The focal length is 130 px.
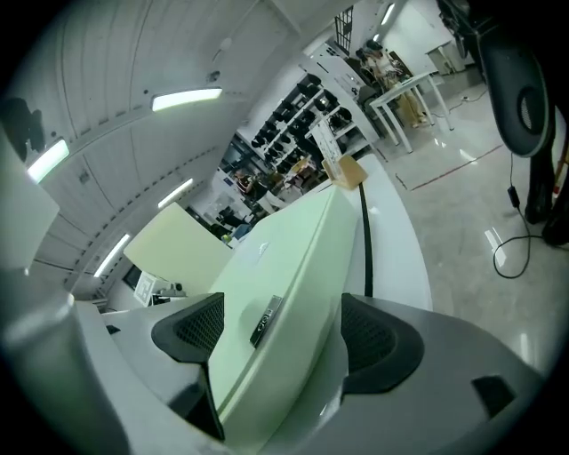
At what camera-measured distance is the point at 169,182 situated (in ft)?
9.209

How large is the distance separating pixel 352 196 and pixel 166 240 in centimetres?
51.7

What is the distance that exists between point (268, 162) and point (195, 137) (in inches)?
72.25

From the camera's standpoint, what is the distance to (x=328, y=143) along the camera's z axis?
0.226 m

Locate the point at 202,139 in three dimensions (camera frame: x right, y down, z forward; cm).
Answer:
(-197.2, -217.9, 271.2)

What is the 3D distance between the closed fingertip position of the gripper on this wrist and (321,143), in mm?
288

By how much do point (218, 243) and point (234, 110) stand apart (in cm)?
386.6

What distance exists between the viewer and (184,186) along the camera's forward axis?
3.033 metres

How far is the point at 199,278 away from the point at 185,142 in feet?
10.874

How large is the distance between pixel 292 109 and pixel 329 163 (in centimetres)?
281.0

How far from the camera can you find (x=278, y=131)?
2497mm

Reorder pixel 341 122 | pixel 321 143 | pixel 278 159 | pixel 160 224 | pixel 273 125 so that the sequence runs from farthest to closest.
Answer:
pixel 278 159 → pixel 273 125 → pixel 341 122 → pixel 160 224 → pixel 321 143

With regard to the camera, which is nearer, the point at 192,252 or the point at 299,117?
the point at 192,252

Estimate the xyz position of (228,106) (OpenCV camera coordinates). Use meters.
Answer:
(-1.216, -2.802, 2.357)

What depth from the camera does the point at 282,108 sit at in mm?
2157

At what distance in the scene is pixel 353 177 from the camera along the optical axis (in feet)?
0.722

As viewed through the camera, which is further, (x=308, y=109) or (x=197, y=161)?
(x=197, y=161)

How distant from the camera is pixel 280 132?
244.5cm

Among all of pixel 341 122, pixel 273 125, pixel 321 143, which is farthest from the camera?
pixel 273 125

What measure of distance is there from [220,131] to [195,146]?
86.1 centimetres

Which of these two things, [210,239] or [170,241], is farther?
[210,239]

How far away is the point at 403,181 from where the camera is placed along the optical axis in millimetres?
1096

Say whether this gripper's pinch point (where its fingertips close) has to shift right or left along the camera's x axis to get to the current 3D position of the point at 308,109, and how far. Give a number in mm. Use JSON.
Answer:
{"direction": "right", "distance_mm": 491}

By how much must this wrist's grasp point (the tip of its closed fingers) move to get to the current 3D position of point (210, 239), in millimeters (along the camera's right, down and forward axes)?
(-249, -10, 342)

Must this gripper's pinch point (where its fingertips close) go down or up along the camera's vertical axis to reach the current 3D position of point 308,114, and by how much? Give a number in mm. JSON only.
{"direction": "up", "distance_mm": 2121}

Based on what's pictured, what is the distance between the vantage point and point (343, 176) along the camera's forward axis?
0.753 feet

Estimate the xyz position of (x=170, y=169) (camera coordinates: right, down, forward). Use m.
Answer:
(-2.630, -1.378, 2.494)
